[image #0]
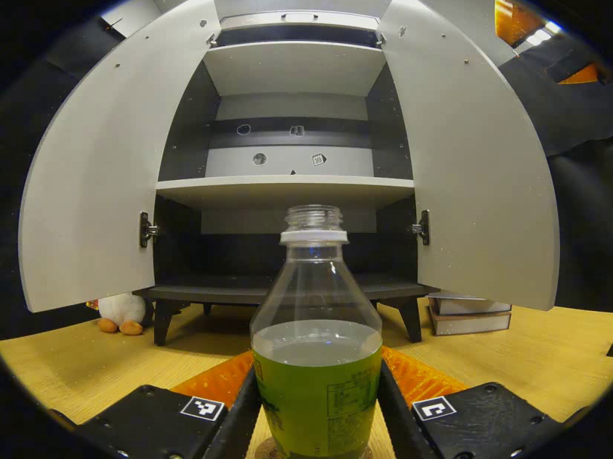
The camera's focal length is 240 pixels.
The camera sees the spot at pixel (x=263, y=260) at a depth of 60.8 centimetres.
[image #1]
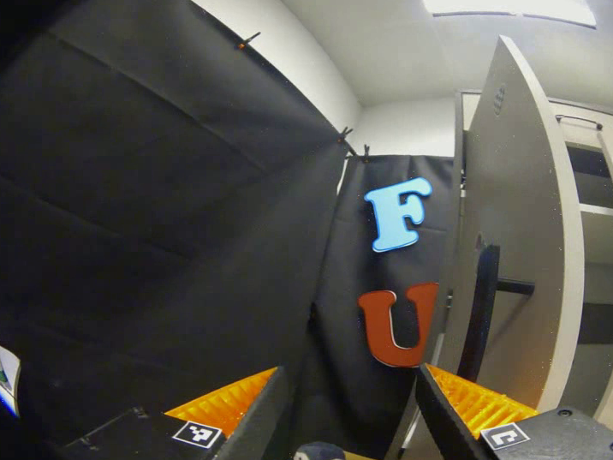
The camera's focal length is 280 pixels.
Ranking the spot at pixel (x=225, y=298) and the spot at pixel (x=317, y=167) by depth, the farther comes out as the spot at pixel (x=317, y=167).
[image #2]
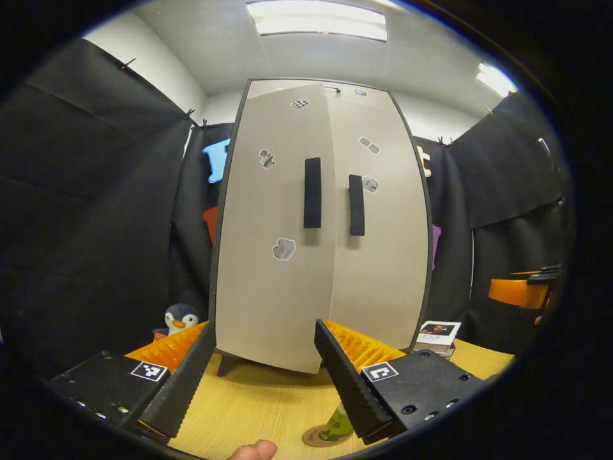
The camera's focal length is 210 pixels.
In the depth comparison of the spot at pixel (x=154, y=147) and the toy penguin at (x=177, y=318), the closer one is the toy penguin at (x=177, y=318).
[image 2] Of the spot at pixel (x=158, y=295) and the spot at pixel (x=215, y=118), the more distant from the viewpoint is the spot at pixel (x=215, y=118).
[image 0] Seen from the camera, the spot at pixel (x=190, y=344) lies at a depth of 37.6 centimetres.
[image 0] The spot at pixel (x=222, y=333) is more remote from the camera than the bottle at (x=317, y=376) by 37.2 centimetres.
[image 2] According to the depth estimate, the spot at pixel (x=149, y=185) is 78.7 centimetres from the camera.
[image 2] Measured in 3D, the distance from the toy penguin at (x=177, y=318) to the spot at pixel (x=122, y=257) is 47.8 centimetres.
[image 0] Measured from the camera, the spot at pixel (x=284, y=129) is 63.9 centimetres away.
